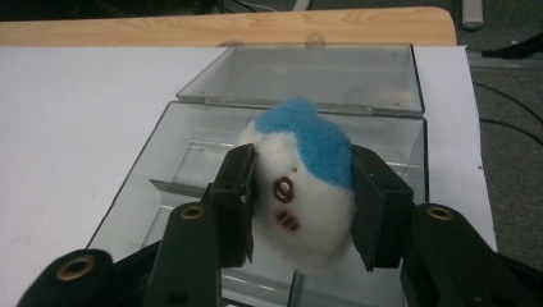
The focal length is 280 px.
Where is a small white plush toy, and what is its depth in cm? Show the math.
Location: (304, 204)
Endpoints: (257, 193), (351, 177)
Apparent span = √((351 - 257)² + (193 - 177)²) = 95 px
True span ≈ 3.2 cm
Distance from the camera = focal length × true span / apparent span = 280 × 3.2 / 95 = 9.4 cm
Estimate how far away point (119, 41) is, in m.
0.414
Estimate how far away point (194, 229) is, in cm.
6.4
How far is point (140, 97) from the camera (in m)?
0.302
